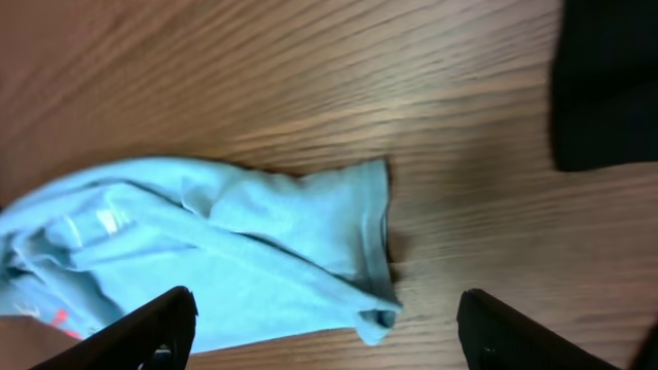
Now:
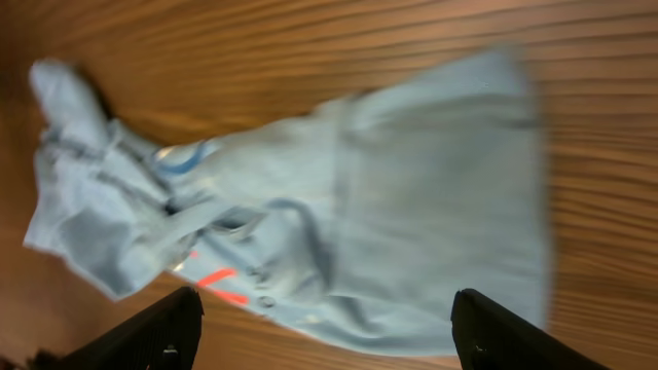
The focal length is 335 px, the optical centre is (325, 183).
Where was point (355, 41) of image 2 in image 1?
[183, 83]
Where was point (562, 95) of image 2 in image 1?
[318, 77]
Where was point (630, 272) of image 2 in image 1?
[418, 192]
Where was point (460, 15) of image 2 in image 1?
[237, 45]
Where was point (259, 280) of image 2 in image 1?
hidden
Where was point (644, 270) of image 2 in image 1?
[424, 187]
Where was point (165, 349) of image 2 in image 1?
on the gripper
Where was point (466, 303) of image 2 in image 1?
on the gripper
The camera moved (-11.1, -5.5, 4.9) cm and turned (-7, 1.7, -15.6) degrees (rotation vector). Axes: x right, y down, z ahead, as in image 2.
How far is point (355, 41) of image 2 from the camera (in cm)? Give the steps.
In image 1: (183, 83)
Lens distortion: small
Corrected for the turn = (183, 83) rotated by (7, -1.7, 15.6) degrees = (203, -4)
Parallax in x = 203 - 355 = -152 px
Pixels from centre = 203 - 325 = -122 px
Depth = (focal length * move right - pixels from centre * move ahead) / parallax = (335 * (-11.1) - (-122) * 4.9) / (-152) = (-3718.5 - (-597.8)) / (-152) = -3120.7 / (-152) = 20.5 cm
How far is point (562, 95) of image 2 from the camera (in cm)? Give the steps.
In image 1: (318, 77)
Lens distortion: small
Corrected for the turn = (318, 77) rotated by (7, -1.7, 15.6) degrees = (343, 31)
Parallax in x = 343 - 562 = -219 px
Pixels from centre = 343 - 325 = 18 px
Depth = (focal length * move right - pixels from centre * move ahead) / parallax = (335 * (-11.1) - 18 * 4.9) / (-219) = (-3718.5 - 88.2) / (-219) = -3806.7 / (-219) = 17.4 cm
